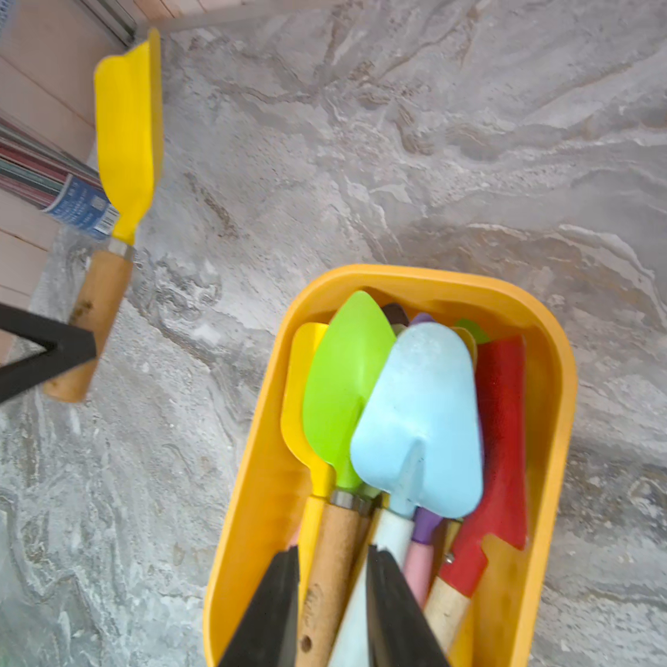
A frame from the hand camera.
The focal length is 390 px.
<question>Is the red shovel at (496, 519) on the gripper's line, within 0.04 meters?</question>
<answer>No</answer>
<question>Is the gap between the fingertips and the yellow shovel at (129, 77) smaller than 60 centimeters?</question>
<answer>Yes</answer>
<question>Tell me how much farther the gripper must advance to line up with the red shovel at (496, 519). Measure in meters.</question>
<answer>0.071</answer>
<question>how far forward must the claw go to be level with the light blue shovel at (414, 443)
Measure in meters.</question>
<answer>0.112</answer>
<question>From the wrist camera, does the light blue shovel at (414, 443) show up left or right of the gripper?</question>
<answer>right</answer>
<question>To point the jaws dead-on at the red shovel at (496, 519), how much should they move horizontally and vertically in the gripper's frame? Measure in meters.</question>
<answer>0.075 to the right and 0.063 down</answer>
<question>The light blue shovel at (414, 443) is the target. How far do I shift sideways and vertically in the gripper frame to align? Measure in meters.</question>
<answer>0.042 to the right and 0.055 down</answer>
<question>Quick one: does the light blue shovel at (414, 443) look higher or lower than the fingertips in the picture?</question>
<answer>Higher</answer>
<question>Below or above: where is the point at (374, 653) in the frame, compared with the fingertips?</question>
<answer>Below</answer>
